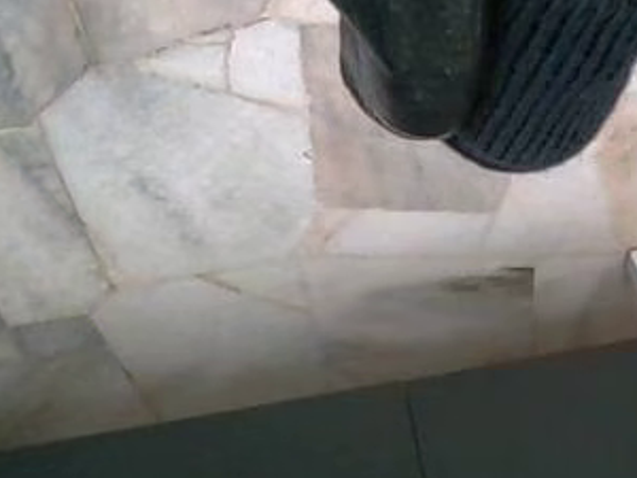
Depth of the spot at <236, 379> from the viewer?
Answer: 99.0 cm
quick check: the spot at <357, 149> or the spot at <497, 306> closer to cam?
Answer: The spot at <357, 149>
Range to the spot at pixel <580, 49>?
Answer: 6.7 cm
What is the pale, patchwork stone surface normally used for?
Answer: It is a floor for people to walk on.
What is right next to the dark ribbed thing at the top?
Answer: a smooth dark object
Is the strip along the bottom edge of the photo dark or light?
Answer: It is dark.
